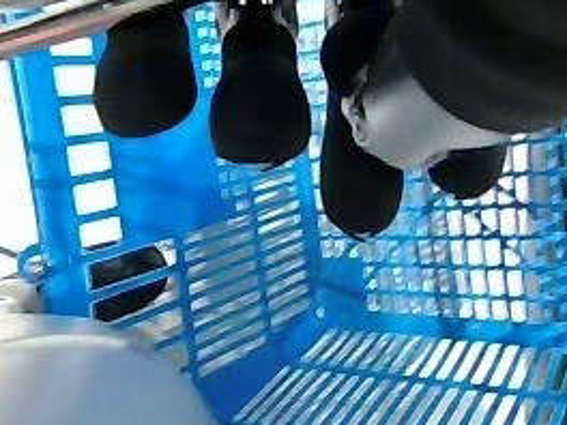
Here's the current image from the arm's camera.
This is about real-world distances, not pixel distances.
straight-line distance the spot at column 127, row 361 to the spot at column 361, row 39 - 4.6 in
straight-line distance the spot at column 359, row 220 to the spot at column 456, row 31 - 2.7 in
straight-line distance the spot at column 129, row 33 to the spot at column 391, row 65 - 1.8 in
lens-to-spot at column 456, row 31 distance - 2.7 in
